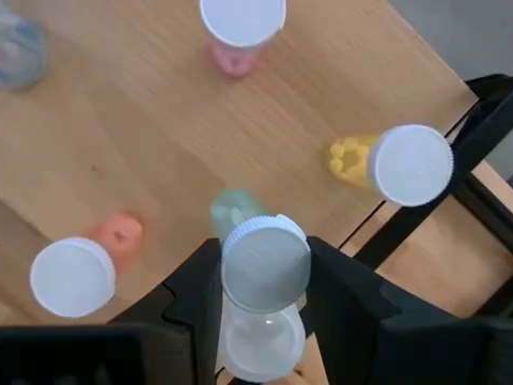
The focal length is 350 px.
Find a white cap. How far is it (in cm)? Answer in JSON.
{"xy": [72, 267], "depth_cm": 11.2}
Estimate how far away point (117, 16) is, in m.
0.162
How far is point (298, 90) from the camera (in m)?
0.168
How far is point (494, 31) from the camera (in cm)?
111.9
